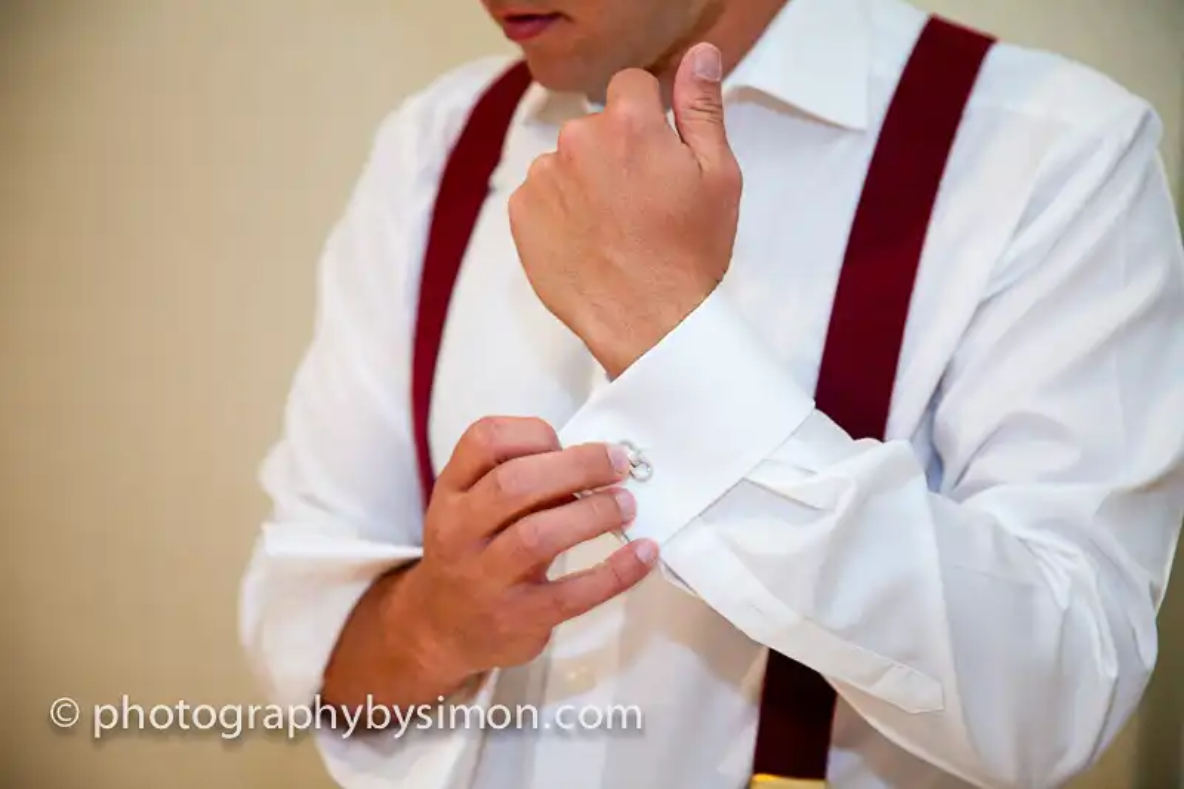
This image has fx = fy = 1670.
distance camera to the red suspender strap at pixel (850, 314)	77.8 centimetres
